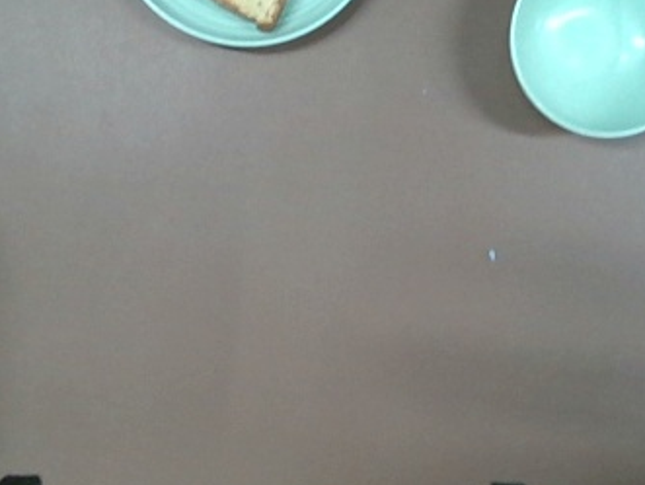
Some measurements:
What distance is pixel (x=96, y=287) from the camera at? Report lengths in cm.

Estimated at 58.6 centimetres.

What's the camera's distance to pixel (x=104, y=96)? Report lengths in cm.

Roughly 56.7 centimetres.

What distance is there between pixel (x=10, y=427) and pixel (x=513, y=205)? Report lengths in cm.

Roughly 43.3 centimetres.

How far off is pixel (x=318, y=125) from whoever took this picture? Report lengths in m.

0.567 metres, roughly.

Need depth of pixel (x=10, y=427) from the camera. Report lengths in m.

0.601 metres or so.

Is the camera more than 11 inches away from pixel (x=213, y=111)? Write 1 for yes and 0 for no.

1

